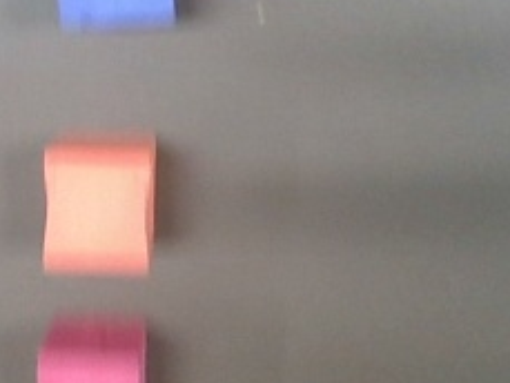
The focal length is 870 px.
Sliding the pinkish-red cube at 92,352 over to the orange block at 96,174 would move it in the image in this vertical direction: up.
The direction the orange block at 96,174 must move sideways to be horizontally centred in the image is right.
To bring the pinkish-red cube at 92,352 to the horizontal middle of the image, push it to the right.
